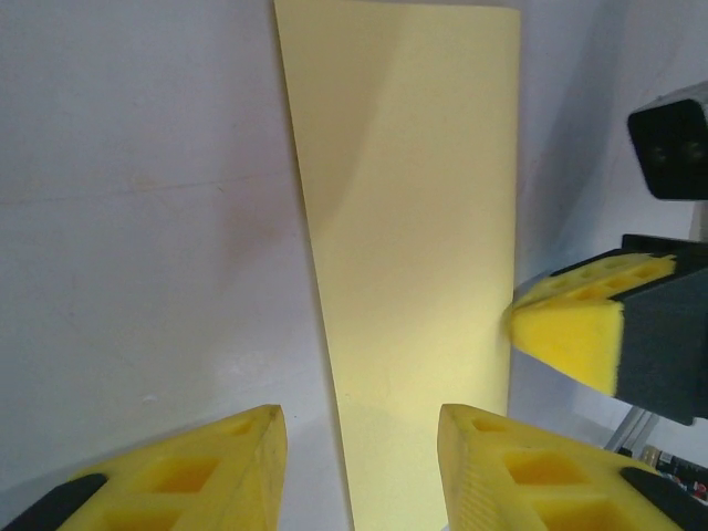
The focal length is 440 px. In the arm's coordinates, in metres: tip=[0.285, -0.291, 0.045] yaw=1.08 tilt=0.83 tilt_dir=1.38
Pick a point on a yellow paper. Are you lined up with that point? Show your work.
Yellow paper: at (402, 89)
Going straight down, the gripper lands at: (282, 382)
Gap right in the picture ≈ 0.044 m
Gap up in the picture ≈ 0.075 m
Picture right, in the arm's axes = (cos(yaw), sin(yaw)) = (cos(1.08), sin(1.08)) = (0.471, 0.882)
Picture up, in the arm's axes = (-sin(yaw), cos(yaw)) = (-0.882, 0.471)
Move = gap right * picture right + gap up * picture up = 0.044 * (0.471, 0.882) + 0.075 * (-0.882, 0.471) = (-0.045, 0.074) m
Goal = tip + move = (0.285, -0.291) + (-0.045, 0.074) = (0.240, -0.217) m
Distance to move = sqrt((-0.045)^2 + 0.074^2) = 0.087 m
Lined up (within 0.02 m)? 0.087 >= 0.02, so no
